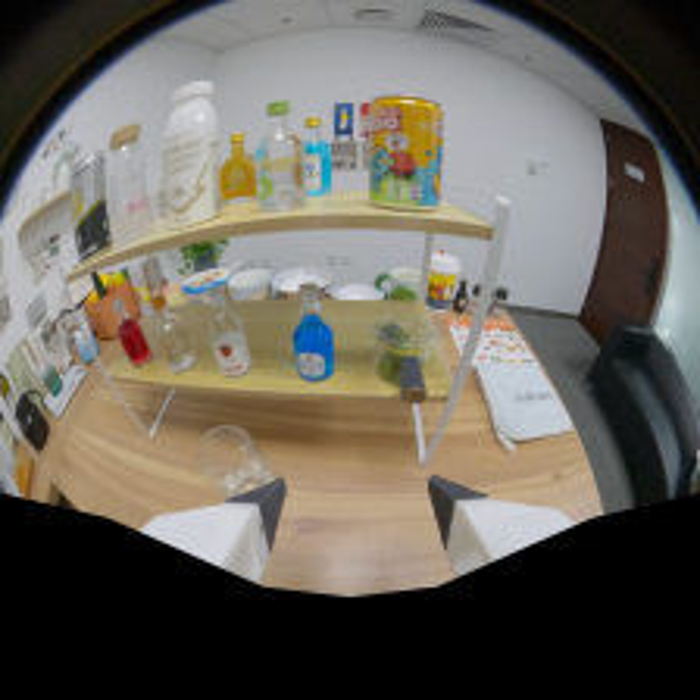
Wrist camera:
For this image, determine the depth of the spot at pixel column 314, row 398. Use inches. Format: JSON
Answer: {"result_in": 10.8}
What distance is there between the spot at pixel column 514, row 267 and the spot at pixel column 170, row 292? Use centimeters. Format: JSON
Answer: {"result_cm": 239.4}
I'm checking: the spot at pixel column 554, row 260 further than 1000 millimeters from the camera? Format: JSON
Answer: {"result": true}
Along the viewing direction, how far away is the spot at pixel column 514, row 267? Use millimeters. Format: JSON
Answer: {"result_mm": 1959}
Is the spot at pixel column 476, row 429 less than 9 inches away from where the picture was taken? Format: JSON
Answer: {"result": false}
